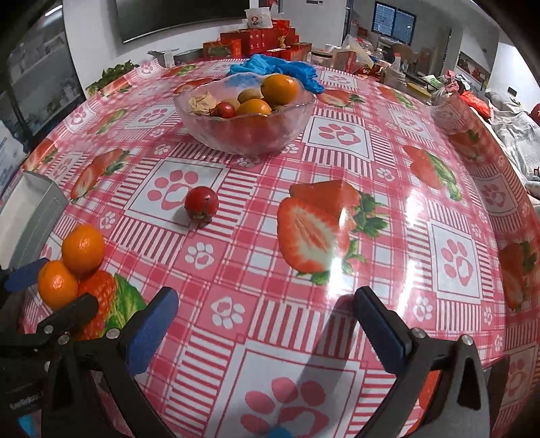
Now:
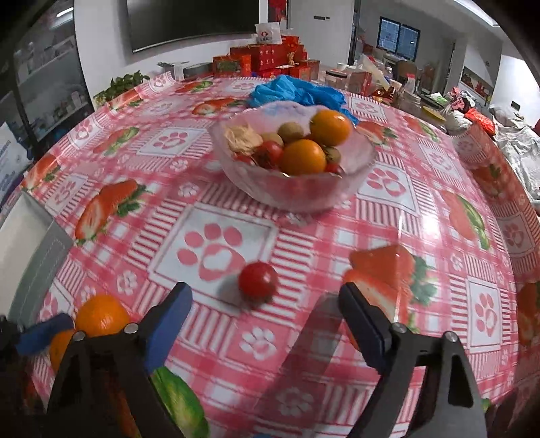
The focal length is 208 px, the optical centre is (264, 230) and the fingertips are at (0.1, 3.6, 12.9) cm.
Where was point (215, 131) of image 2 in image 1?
[181, 99]
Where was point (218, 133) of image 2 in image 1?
[184, 101]
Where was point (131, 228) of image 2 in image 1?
[115, 182]
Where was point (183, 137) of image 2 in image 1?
[163, 112]
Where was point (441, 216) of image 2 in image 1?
[401, 165]
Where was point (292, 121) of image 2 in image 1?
[251, 88]
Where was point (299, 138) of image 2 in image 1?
[250, 99]
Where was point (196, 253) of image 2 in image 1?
[162, 192]
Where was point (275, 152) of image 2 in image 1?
[227, 110]
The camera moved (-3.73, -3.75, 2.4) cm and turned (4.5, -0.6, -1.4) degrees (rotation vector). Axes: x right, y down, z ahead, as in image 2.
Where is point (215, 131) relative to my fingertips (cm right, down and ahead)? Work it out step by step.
Same point in image 1: (181, 99)
Lens distortion: too large to triangulate
Depth by eye ≈ 14.1 cm
Right of the camera ≈ -3.7 cm
Down from the camera ≈ -7.5 cm
Offset = (right, down, depth) − fingertips = (-3.7, -7.5, 14.1) − (0.1, 3.6, 12.9) = (-3.8, -11.1, 1.2) cm
Would the fingertips close on that exact spot? no
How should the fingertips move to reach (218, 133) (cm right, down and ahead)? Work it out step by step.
Same point in image 1: (184, 101)
Lens distortion: too large to triangulate
Depth by eye ≈ 14.2 cm
Right of the camera ≈ -3.5 cm
Down from the camera ≈ -7.3 cm
Offset = (right, down, depth) − fingertips = (-3.5, -7.3, 14.2) − (0.1, 3.6, 12.9) = (-3.6, -10.9, 1.3) cm
Would the fingertips close on that exact spot? no
